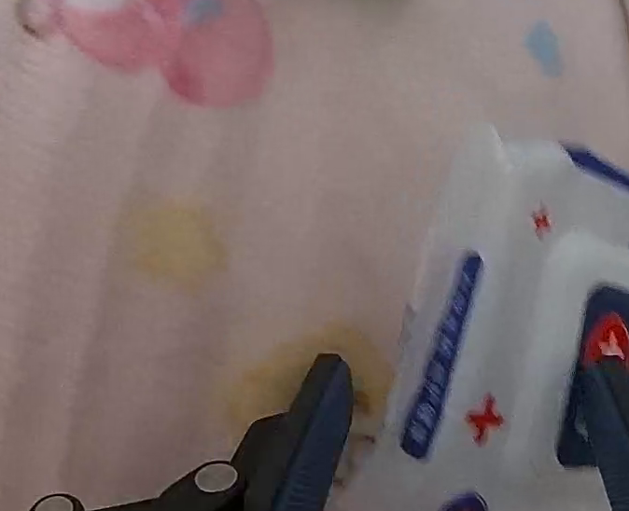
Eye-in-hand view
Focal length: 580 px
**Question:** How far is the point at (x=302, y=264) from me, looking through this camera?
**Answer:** The depth is 0.124 m.

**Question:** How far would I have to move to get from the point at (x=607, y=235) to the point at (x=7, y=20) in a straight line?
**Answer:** The distance is about 0.138 m.

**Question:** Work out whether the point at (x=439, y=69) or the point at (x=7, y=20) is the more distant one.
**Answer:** The point at (x=439, y=69) is further away.

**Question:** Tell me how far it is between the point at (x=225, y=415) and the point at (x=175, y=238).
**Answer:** Roughly 0.037 m.

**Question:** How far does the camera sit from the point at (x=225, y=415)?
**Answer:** Roughly 0.113 m from the viewpoint.

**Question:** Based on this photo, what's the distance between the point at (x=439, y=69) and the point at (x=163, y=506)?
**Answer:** My estimate is 0.124 m.

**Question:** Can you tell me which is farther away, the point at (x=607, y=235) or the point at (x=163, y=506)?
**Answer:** The point at (x=607, y=235) is the farther one.

